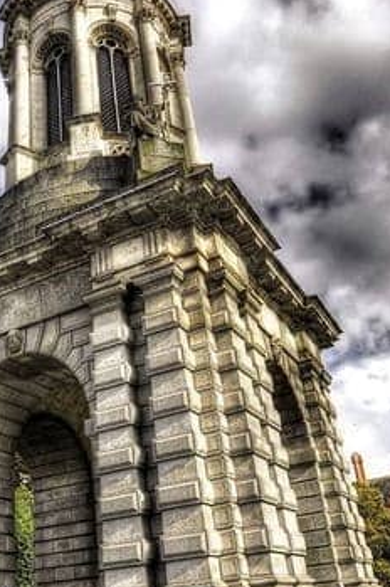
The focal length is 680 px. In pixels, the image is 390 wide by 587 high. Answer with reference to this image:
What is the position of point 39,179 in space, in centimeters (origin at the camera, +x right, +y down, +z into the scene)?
(-443, -326, 1887)

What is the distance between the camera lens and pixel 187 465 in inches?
465

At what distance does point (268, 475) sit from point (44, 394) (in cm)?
668

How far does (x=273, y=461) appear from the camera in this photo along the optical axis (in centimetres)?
1341

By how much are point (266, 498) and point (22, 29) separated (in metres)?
18.5

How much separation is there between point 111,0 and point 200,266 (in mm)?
13655

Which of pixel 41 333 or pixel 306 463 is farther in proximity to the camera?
pixel 306 463

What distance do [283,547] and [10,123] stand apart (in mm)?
16067

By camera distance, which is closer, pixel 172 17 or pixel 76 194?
pixel 76 194

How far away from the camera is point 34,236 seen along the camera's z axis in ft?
51.1

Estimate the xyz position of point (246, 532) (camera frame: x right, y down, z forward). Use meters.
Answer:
(0.86, 4.14, 11.93)

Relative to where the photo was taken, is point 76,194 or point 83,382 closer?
point 83,382

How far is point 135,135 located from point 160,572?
9844 millimetres

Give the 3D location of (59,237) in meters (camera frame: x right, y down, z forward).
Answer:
(-2.98, -1.23, 14.61)

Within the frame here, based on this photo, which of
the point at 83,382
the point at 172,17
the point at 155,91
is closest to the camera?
the point at 83,382

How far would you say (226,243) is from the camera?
1510 cm

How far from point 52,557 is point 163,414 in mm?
9185

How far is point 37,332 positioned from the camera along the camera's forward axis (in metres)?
15.0

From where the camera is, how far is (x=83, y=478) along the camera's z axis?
63.5 ft

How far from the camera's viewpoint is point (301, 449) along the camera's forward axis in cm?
1925

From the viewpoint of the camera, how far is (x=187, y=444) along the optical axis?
11899 millimetres

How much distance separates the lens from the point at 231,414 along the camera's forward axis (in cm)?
1268

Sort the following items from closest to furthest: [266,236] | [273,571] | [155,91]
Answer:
[273,571], [266,236], [155,91]
